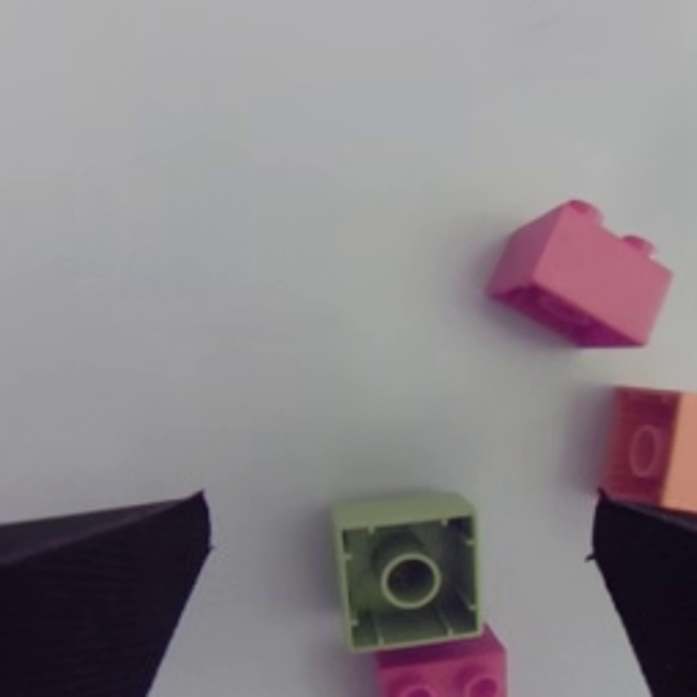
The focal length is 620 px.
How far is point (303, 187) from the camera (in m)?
0.149
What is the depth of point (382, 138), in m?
0.152
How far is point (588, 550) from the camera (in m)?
0.161
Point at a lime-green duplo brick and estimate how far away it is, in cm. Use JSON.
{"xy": [404, 536], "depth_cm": 13.7}
